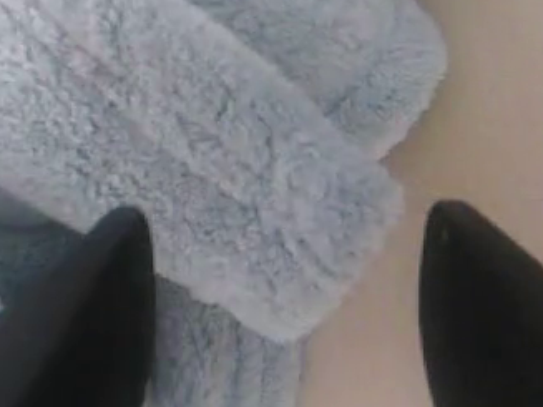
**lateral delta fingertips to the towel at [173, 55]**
2.2 cm left

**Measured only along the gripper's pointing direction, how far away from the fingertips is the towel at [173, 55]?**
3.8 cm

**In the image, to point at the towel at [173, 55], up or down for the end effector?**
up

